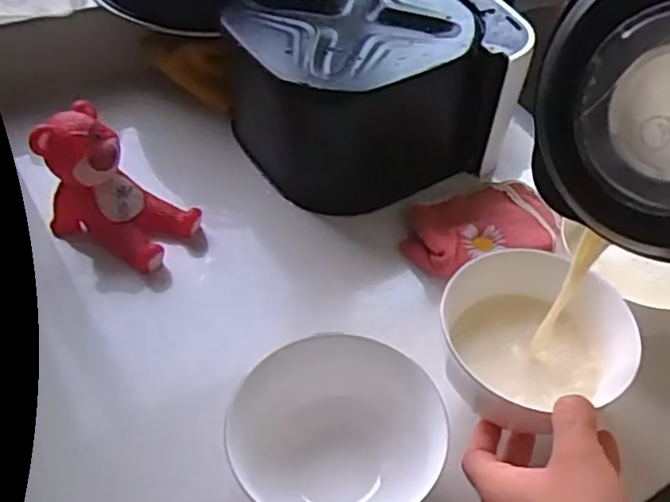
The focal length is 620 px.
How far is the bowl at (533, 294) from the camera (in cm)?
40.1
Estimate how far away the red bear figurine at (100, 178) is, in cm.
47.4
